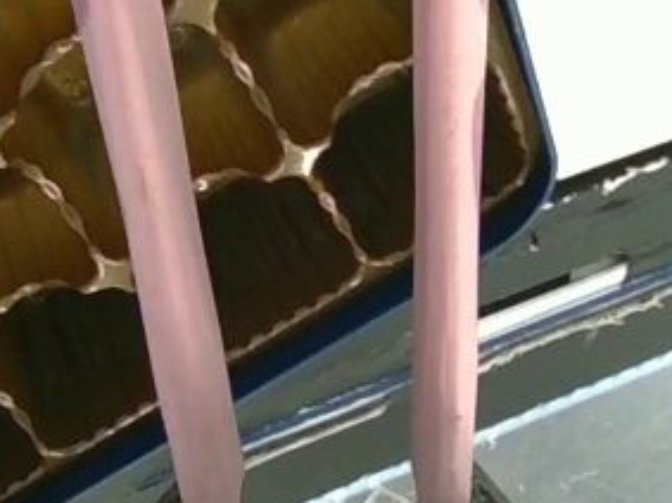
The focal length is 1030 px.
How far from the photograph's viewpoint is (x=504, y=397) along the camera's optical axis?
392mm

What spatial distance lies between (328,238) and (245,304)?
0.97 inches

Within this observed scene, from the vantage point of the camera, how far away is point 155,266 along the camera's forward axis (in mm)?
96

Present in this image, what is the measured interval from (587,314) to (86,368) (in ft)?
0.68

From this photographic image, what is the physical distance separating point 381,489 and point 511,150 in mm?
213

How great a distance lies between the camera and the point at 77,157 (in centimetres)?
19.6

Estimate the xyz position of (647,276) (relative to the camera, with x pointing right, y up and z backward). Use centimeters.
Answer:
(11.3, -0.9, -37.3)

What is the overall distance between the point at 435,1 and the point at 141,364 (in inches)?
6.25

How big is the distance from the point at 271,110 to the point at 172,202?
0.10m

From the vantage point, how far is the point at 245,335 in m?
0.24

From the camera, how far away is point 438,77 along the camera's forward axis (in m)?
0.10

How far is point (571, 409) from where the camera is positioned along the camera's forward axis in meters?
0.42

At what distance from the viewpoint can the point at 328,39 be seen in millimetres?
215

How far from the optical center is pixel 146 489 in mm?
338

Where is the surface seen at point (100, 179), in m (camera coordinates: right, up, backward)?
(-0.045, 0.014, -0.201)

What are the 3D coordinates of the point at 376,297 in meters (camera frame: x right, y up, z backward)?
(0.009, -0.011, -0.234)

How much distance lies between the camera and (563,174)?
1.049ft
